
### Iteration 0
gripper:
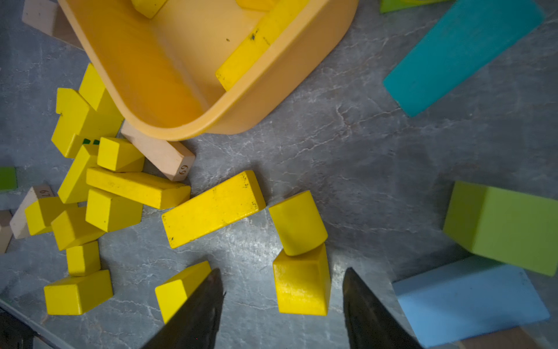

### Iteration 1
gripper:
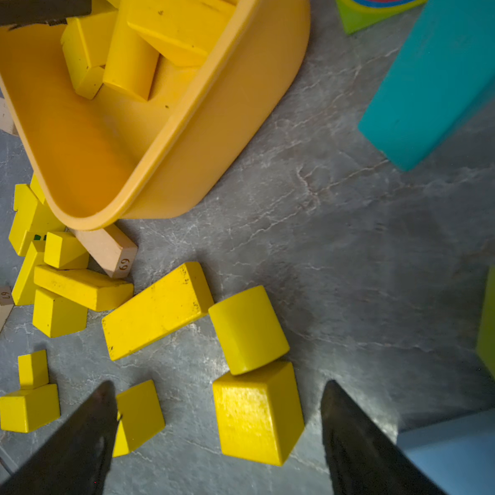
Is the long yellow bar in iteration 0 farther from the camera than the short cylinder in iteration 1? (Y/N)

Y

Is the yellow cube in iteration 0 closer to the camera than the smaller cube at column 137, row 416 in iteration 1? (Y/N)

Y

